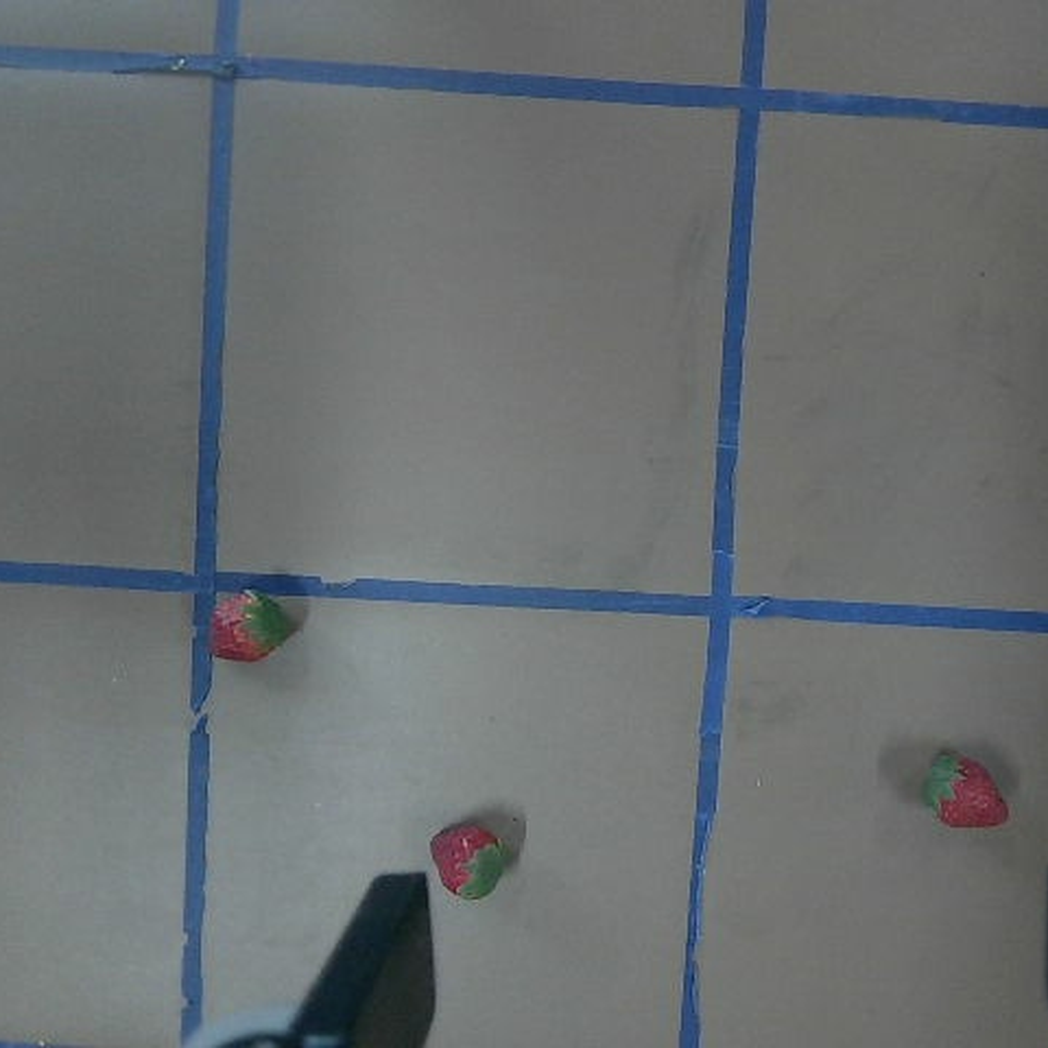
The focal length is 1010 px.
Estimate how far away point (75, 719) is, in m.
0.478
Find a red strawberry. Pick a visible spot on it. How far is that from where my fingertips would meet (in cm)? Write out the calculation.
Where the fingertips would meet: at (733, 893), depth ~ 16.0 cm
Red strawberry: at (961, 791), depth ~ 46.4 cm
Ahead = object depth - fingertip depth = 46.4 - 16.0 = 30.4 cm
Right of the fingertips ~ 12.7 cm
Down from the fingertips ~ 6.2 cm
Straight-line distance = sqrt(ahead**2 + right**2 + down**2) = sqrt(30.4**2 + 12.7**2 + 6.2**2) = 33.5 cm
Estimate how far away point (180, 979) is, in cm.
48.7
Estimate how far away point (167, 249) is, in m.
0.466
